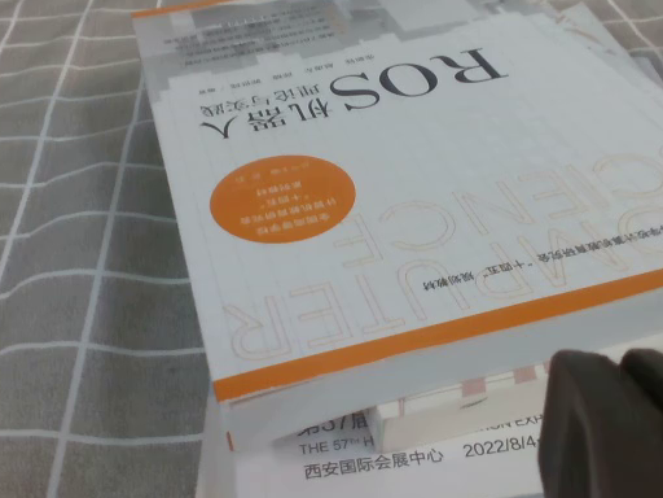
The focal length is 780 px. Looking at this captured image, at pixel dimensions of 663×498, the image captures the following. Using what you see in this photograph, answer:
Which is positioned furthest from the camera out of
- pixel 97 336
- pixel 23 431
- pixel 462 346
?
pixel 97 336

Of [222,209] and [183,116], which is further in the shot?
[183,116]

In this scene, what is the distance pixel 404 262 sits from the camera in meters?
0.246

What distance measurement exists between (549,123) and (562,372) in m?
0.209

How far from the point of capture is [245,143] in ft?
0.996

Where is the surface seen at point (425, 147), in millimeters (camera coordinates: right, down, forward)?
(35, -38, 294)

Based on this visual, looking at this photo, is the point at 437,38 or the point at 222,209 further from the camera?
the point at 437,38

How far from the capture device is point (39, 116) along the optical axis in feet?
1.401

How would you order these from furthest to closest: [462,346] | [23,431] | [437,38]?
[437,38]
[23,431]
[462,346]

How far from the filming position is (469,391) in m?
0.233

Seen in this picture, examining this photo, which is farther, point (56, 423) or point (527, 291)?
point (56, 423)

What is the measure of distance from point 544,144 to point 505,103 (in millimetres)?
32

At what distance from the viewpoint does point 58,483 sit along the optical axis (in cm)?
24.7

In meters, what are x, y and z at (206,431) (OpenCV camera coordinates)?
(-0.042, 0.061, 0.262)

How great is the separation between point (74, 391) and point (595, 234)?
183mm

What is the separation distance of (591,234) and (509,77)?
0.102 m

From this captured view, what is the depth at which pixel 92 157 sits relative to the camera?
0.389 metres

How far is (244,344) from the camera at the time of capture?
0.734ft

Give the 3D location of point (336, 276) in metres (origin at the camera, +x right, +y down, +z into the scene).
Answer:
(0.001, 0.009, 0.243)

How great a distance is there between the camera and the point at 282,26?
37.7 centimetres

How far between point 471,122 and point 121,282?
15.4 cm

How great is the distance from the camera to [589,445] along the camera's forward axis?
88mm

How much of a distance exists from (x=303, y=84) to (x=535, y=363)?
0.524 feet
